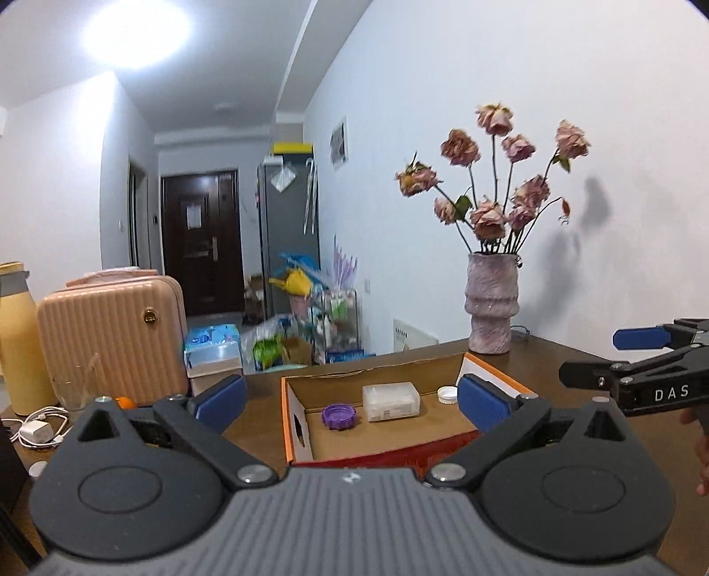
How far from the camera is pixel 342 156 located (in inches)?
90.30

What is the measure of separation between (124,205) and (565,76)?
360.1 centimetres

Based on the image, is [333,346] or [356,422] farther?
[333,346]

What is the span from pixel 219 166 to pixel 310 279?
281.0 centimetres

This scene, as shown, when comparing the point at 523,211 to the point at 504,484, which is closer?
the point at 504,484

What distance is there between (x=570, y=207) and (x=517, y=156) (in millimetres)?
293

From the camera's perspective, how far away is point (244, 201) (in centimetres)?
452.0

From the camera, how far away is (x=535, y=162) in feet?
2.519

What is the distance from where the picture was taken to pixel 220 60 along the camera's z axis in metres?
2.234

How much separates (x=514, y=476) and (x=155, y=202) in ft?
16.377

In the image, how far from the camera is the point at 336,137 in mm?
2366

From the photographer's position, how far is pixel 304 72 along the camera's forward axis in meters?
2.482

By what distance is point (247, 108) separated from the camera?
3444 millimetres

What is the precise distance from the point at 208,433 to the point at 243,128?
4.876 metres

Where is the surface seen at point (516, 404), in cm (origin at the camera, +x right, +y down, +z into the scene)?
(5.4, 3.6, 9.6)

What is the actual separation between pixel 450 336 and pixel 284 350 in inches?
61.96

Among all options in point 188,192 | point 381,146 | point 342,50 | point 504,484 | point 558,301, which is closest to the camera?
point 504,484

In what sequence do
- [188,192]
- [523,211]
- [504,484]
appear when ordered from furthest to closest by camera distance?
[188,192], [523,211], [504,484]

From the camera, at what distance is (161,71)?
2132 millimetres

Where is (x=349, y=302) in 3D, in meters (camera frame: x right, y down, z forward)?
(-0.026, 0.047, 2.267)

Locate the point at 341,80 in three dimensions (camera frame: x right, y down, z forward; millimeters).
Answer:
(-95, -1666, 2178)

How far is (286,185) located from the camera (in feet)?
9.932

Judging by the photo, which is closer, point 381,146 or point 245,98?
point 381,146
